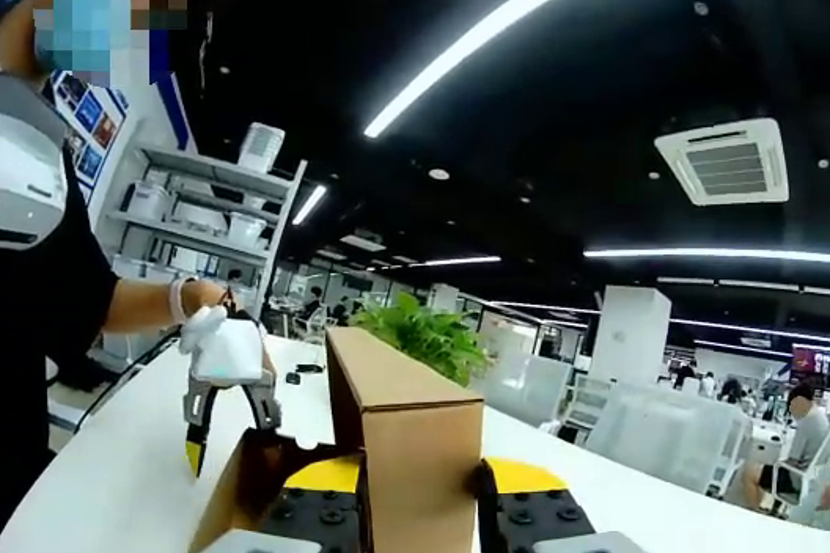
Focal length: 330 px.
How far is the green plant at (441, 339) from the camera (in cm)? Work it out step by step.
Actual span ≈ 29.9 cm
Endpoints: (381, 306), (486, 364)
Span in the image = sqrt((486 - 381)^2 + (364 - 306)^2) = 120 px
Distance = focal length * actual span / span in the image = 330 * 29.9 / 120 = 82.2 cm
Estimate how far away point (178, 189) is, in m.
2.903
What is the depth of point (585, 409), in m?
2.959
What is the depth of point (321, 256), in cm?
516.5
